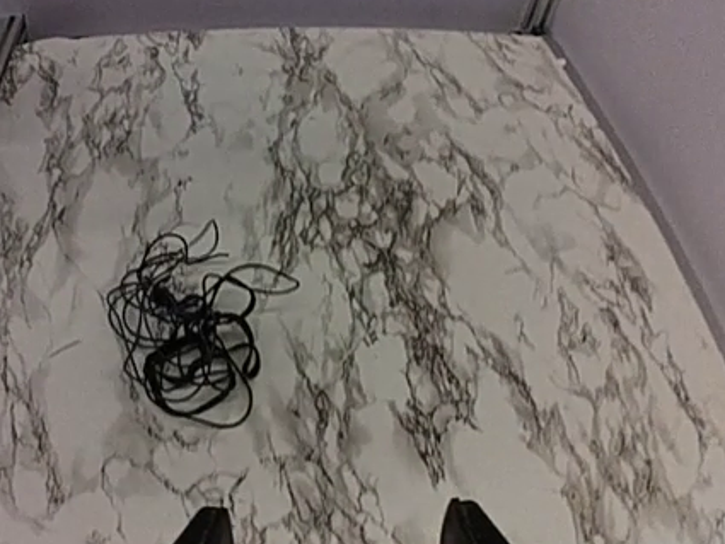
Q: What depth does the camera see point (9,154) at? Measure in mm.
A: 501
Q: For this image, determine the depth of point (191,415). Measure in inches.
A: 15.7
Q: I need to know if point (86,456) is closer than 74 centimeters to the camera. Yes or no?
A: Yes.
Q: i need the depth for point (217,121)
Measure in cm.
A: 56.6
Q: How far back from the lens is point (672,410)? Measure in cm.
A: 46.3
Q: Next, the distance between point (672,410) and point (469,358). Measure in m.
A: 0.197
